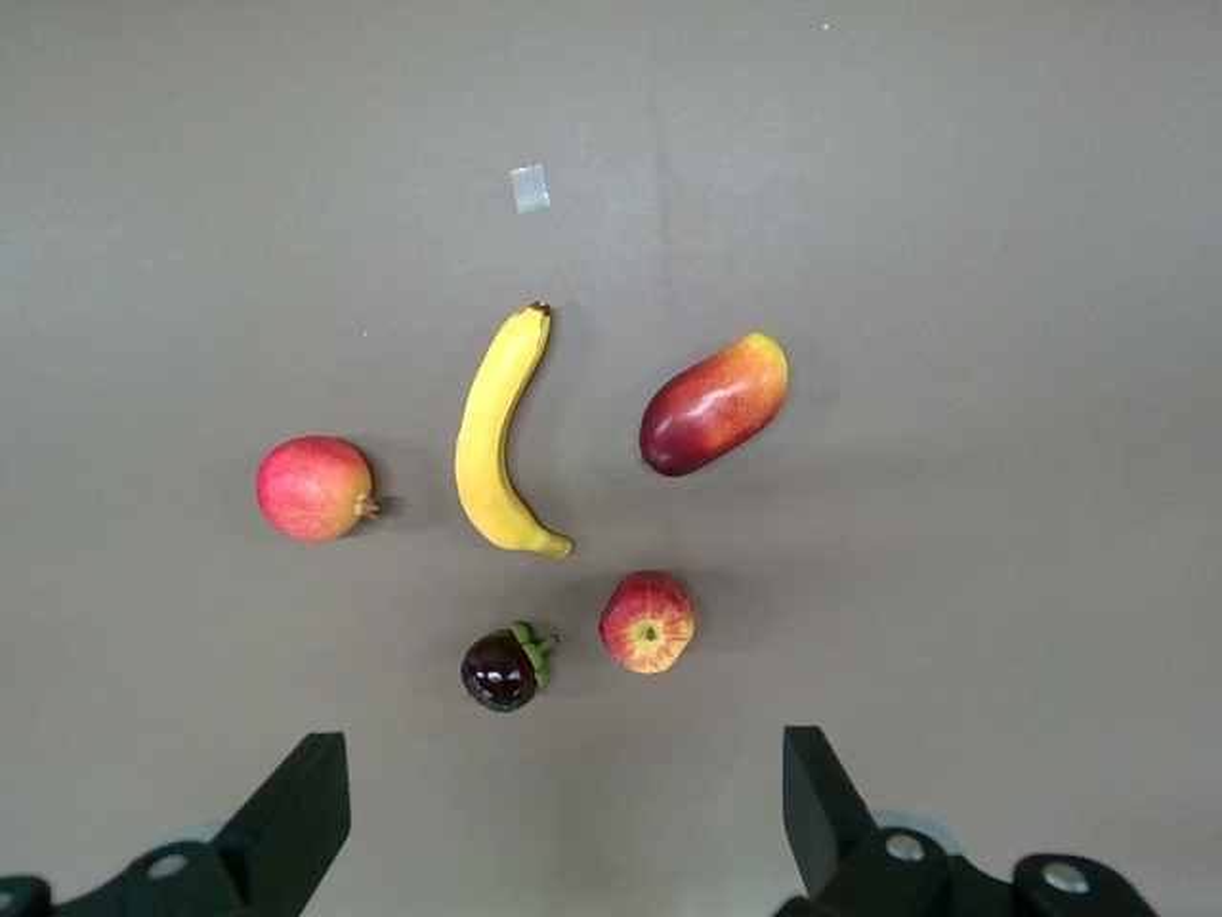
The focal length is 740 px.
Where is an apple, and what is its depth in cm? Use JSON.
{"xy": [646, 625], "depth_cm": 53.3}
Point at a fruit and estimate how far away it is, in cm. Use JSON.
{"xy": [722, 400], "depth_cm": 50.2}
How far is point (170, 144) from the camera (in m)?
0.54
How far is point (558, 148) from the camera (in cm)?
52.8
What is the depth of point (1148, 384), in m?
0.54
